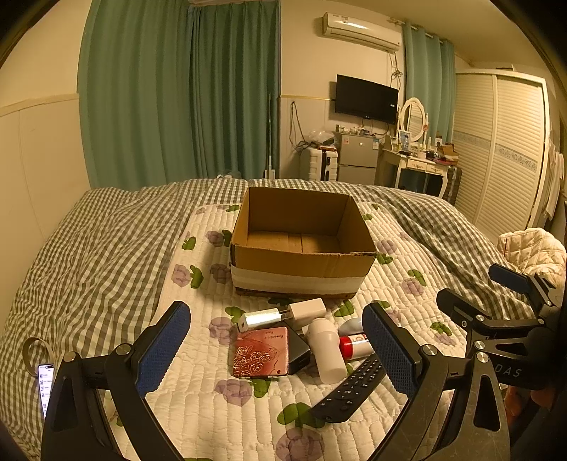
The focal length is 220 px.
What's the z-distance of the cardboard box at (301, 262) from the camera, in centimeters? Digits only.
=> 30.0
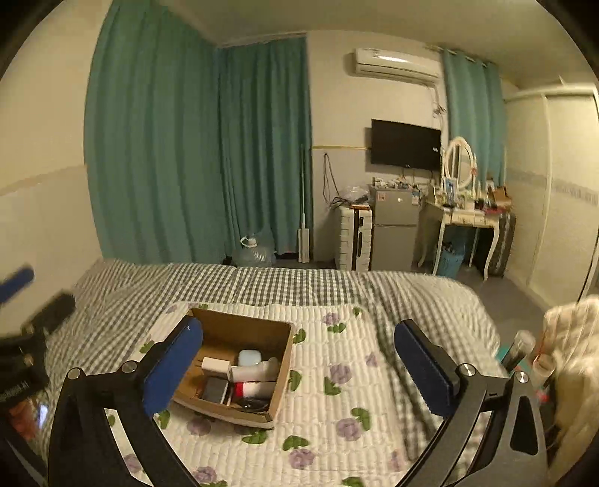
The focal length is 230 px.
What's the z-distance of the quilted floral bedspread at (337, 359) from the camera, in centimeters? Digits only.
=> 43.9
